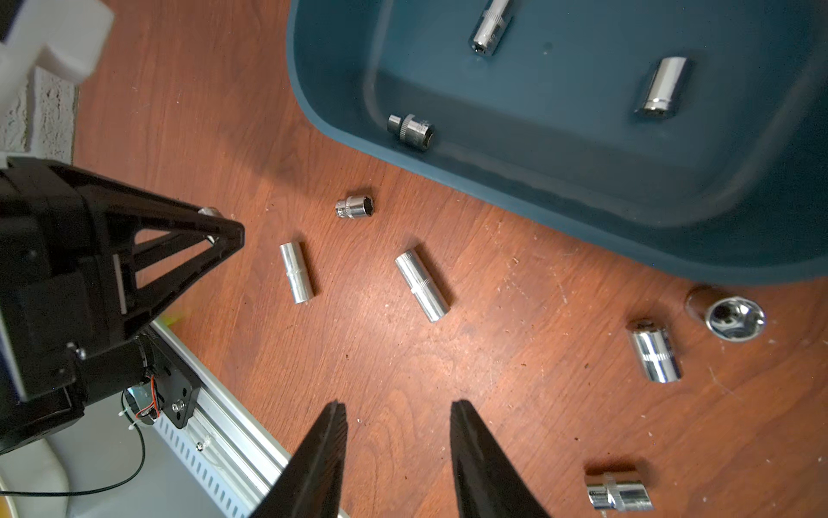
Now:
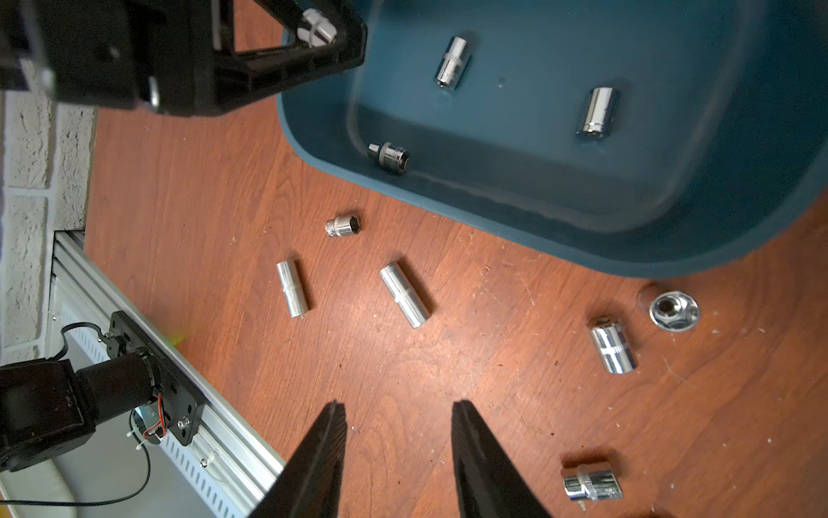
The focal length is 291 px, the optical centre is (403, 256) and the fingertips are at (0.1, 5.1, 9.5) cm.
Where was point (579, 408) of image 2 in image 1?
[608, 414]
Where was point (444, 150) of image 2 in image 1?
[475, 125]
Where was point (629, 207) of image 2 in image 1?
[688, 200]
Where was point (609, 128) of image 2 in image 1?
[676, 106]
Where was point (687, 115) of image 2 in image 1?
[770, 95]
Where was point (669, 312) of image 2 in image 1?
[726, 319]
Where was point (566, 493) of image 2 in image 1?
[590, 500]
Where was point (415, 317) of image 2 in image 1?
[433, 310]
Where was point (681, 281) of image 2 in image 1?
[745, 286]
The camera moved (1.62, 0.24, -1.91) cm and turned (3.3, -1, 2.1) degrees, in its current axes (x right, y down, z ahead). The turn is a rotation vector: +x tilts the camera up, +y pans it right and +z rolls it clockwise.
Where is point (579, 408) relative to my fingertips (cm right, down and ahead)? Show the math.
In image 1: (608, 414)
Lens distortion: small
Corrected for the turn = (608, 414) rotated by (-3.3, 1, -2.1) degrees = (629, 430)
Disparity in x = 629 - 579 = 50 px
Pixels from centre = 629 - 403 = 226 px
Depth = (focal length × move right - pixels from centre × move ahead) / disparity = (291 × 1.62 - 226 × (-1.91)) / 50 = (471.42 - (-431.66)) / 50 = 903.08 / 50 = 18.1 cm
Right of the camera ≈ 11.0 cm
Down from the camera ≈ 8.9 cm
Offset = (right, down, depth) - fingertips = (11.0, 8.9, 18.1) - (0.1, 5.1, 9.5) = (10.9, 3.8, 8.6) cm
Would the fingertips close on that exact spot? no
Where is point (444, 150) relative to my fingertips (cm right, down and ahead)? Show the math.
In image 1: (475, 125)
Lens distortion: small
Corrected for the turn = (475, 125) rotated by (-3.3, 1, -2.1) degrees = (474, 142)
Disparity in x = 474 - 444 = 30 px
Pixels from centre = 474 - 403 = 71 px
Depth = (focal length × move right - pixels from centre × move ahead) / disparity = (291 × 1.62 - 71 × (-1.91)) / 30 = (471.42 - (-135.61)) / 30 = 607.03 / 30 = 20.2 cm
Right of the camera ≈ 2.8 cm
Down from the camera ≈ -6.9 cm
Offset = (right, down, depth) - fingertips = (2.8, -6.9, 20.2) - (0.1, 5.1, 9.5) = (2.7, -12.0, 10.7) cm
Would the fingertips close on that exact spot? no
